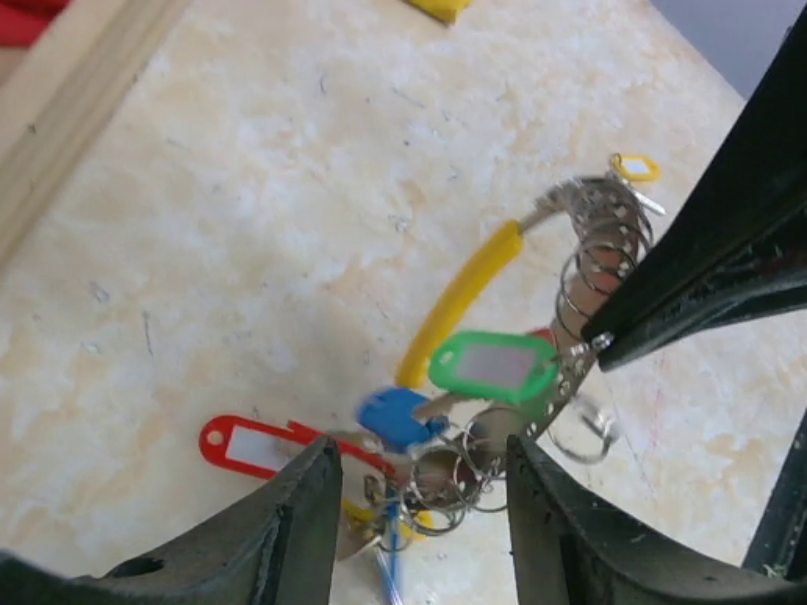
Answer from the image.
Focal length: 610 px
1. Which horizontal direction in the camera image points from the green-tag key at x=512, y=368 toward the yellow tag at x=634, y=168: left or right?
Right.
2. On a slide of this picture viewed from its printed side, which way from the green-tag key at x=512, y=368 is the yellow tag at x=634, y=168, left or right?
Right.
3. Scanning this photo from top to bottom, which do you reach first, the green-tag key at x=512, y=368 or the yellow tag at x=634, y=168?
The yellow tag.
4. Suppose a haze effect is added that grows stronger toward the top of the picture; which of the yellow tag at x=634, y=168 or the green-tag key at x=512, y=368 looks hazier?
The yellow tag.
